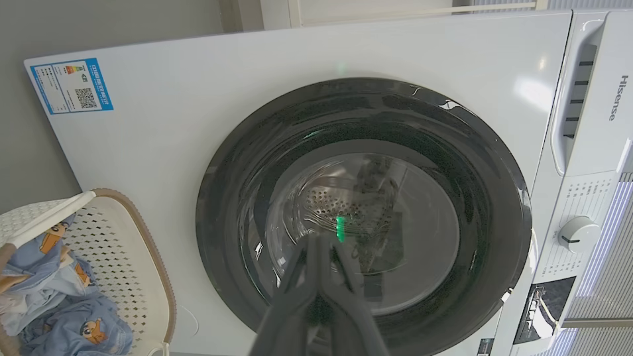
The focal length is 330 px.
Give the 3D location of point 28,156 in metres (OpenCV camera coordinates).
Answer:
(-0.391, -0.030, 0.448)

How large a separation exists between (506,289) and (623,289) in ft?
4.933

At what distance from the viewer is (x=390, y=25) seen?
35.3 centimetres

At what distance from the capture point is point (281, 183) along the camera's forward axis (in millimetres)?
460

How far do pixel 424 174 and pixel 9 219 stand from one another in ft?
1.629

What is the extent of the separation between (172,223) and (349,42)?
368mm

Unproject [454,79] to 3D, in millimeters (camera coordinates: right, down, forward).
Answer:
(154, -109, 365)

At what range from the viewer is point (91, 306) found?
0.446 meters

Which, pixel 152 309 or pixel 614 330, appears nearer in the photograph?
pixel 152 309

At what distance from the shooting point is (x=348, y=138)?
16.16 inches

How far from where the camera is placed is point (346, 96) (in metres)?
0.366

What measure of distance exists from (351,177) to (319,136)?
10.3 centimetres

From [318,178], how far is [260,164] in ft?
0.322

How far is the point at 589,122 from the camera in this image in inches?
14.79

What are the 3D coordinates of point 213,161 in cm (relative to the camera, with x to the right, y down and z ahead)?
(-13.0, -2.0, 42.2)

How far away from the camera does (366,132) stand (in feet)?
1.321

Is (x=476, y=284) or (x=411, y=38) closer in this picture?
(x=411, y=38)

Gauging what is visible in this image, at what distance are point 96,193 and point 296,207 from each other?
26.3cm

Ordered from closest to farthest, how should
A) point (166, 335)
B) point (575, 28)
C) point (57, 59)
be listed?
point (575, 28) → point (57, 59) → point (166, 335)

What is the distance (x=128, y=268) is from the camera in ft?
1.699

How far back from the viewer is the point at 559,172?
40.7 centimetres

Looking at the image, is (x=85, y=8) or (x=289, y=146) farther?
(x=85, y=8)

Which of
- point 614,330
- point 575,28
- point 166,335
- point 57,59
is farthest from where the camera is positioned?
point 614,330
